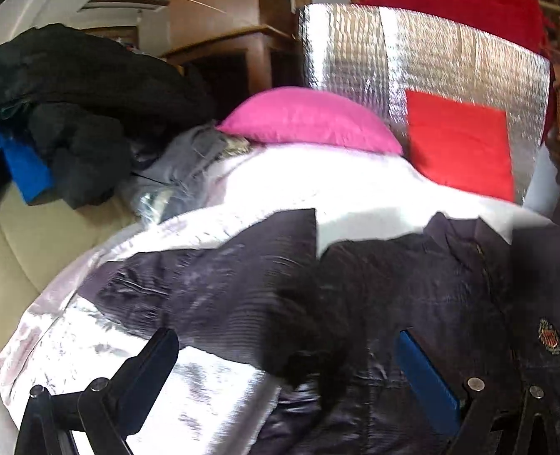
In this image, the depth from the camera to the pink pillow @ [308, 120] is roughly 21.3 inches.
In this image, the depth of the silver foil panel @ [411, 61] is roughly 28.5 inches.
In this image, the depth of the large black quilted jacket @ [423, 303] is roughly 8.3 inches.
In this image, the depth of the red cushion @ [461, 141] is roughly 26.1 inches.
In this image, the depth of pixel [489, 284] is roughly 9.1 inches.
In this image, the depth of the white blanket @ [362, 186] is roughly 20.9 inches.
